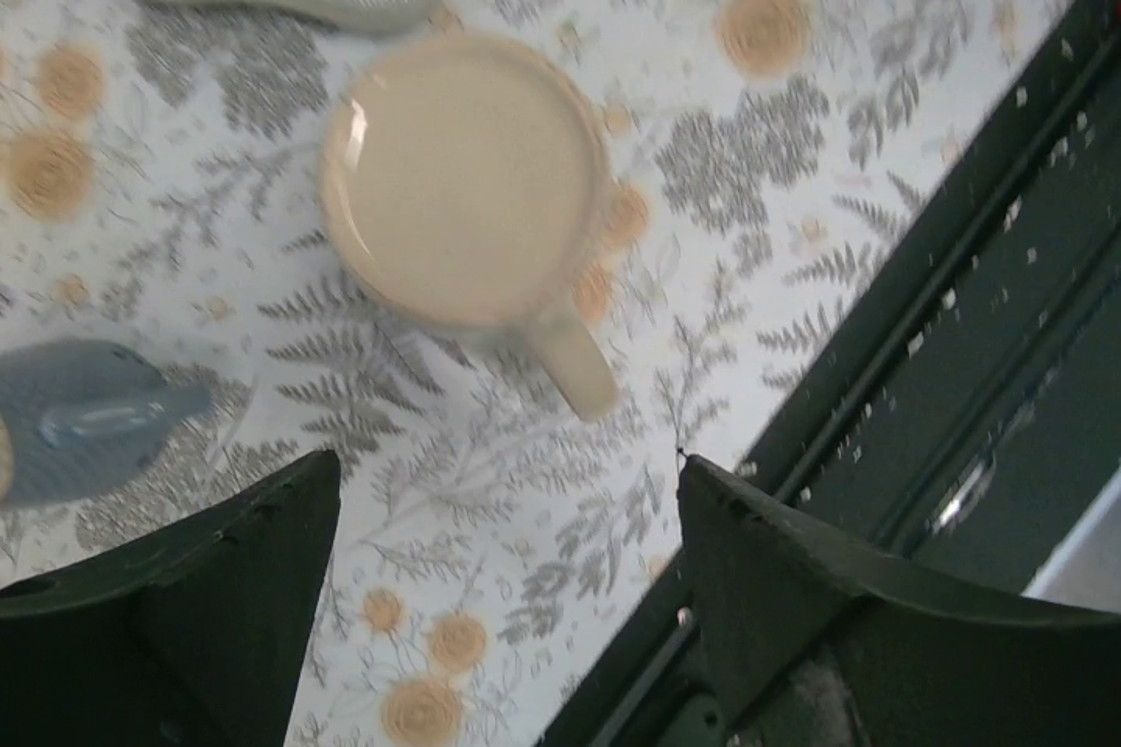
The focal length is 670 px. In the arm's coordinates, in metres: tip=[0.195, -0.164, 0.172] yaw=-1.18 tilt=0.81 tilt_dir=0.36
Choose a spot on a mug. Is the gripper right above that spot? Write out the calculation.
Mug: pixel (466, 179)
Where the gripper would land: (498, 399)
Gap right in the image ≈ -0.009 m
Gap up in the image ≈ 0.068 m
Image right, in the arm's axes = (cos(yaw), sin(yaw)) = (cos(-1.18), sin(-1.18)) = (0.381, -0.925)
Image up, in the arm's axes = (-sin(yaw), cos(yaw)) = (0.925, 0.381)
Move = gap right * image right + gap up * image up = -0.009 * (0.381, -0.925) + 0.068 * (0.925, 0.381) = (0.059, 0.034) m
New position = tip + move = (0.195, -0.164) + (0.059, 0.034) = (0.254, -0.130) m
Length of the move = sqrt(0.059^2 + 0.034^2) = 0.068 m
Lined up (within 0.02 m)? 0.068 >= 0.02, so no
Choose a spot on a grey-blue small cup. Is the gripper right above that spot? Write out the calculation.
Grey-blue small cup: pixel (22, 428)
Where the gripper would land: (498, 399)
Gap right in the image ≈ -0.161 m
Gap up in the image ≈ -0.003 m
Image right, in the arm's axes = (cos(yaw), sin(yaw)) = (cos(-1.18), sin(-1.18)) = (0.381, -0.925)
Image up, in the arm's axes = (-sin(yaw), cos(yaw)) = (0.925, 0.381)
Move = gap right * image right + gap up * image up = -0.161 * (0.381, -0.925) + (-0.003) * (0.925, 0.381) = (-0.064, 0.148) m
New position = tip + move = (0.195, -0.164) + (-0.064, 0.148) = (0.131, -0.016) m
Length of the move = sqrt((-0.064)^2 + 0.148^2) = 0.161 m
Lined up (within 0.02 m)? 0.161 >= 0.02, so no
